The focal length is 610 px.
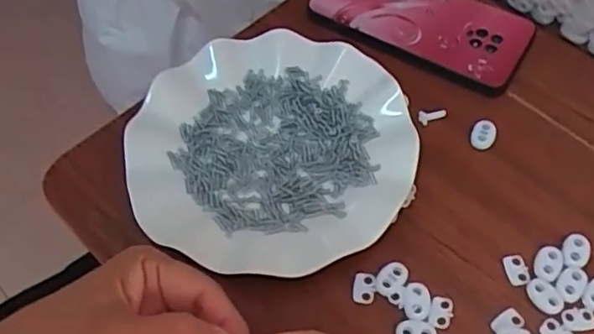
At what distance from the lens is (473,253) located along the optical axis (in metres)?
0.38

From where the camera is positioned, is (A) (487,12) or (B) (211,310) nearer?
(B) (211,310)

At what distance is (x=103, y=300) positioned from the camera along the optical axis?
272 millimetres

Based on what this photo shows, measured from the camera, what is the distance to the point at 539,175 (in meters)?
0.41

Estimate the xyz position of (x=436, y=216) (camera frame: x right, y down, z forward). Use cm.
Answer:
(8.9, 3.1, 39.2)

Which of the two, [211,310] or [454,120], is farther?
[454,120]

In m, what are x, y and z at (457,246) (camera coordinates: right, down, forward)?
(0.100, 0.049, 0.380)

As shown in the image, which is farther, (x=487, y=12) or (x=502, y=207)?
(x=487, y=12)

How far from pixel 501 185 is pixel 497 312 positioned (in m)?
0.09

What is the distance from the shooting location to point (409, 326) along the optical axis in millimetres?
351

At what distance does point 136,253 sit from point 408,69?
0.805 feet

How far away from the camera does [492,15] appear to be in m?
0.46

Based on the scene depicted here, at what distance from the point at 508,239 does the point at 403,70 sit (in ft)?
0.47

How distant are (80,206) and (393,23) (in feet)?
0.88

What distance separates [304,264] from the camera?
0.35m

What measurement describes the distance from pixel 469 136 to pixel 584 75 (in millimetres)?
113

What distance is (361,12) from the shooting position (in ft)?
1.58

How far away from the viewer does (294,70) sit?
443 mm

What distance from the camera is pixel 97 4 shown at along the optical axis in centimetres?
88.0

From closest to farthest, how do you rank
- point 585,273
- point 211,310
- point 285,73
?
point 211,310 < point 585,273 < point 285,73

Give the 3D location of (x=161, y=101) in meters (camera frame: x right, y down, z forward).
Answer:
(-0.094, -0.045, 0.427)

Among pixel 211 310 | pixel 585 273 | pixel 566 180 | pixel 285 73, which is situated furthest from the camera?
pixel 285 73

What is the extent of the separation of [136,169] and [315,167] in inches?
4.60
